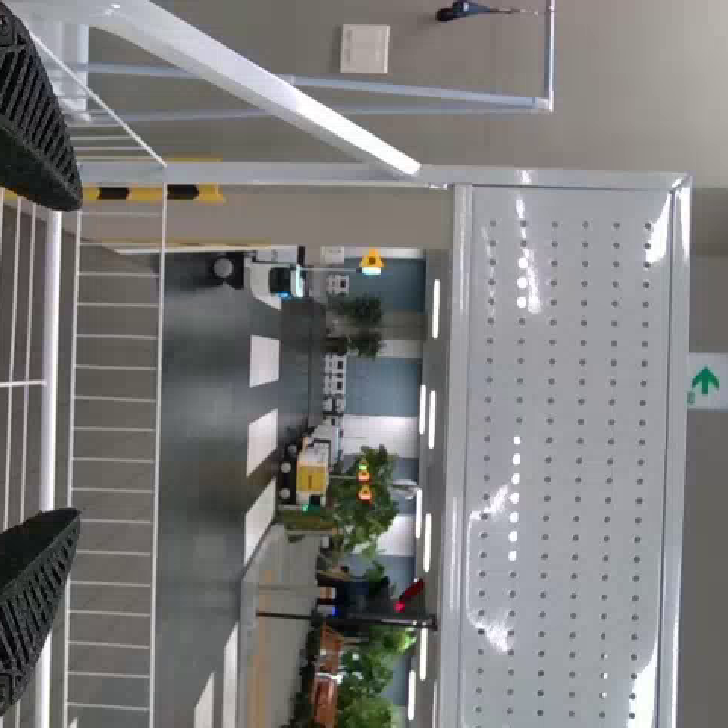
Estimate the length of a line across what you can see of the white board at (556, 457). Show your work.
True size ≈ 19.2 cm
Edge pixels: (447, 453), (682, 462)
Size in pixels = √((682 − 447)² + (462 − 453)²) = 235 px
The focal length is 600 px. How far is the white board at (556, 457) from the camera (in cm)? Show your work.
Depth = focal length × true size / size in pixels = 600 × 19.2 / 235 = 49.0 cm
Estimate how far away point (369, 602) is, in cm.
609.9
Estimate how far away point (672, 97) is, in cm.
142.8
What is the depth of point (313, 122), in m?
0.373
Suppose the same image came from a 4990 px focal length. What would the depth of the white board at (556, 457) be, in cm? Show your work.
Depth = focal length × true size / size in pixels = 4990 × 19.2 / 235 = 407.7 cm
